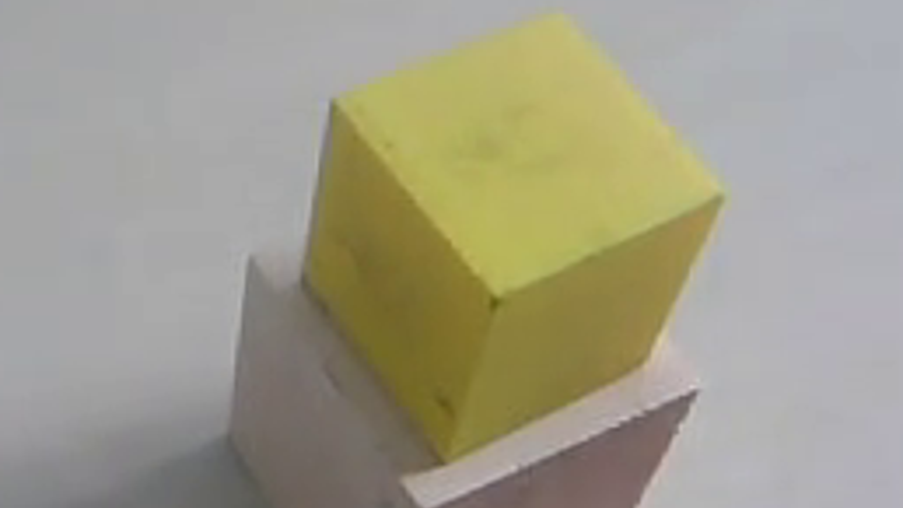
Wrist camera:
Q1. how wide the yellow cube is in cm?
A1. 8.1cm

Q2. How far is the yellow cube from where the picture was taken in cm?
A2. 34.2cm

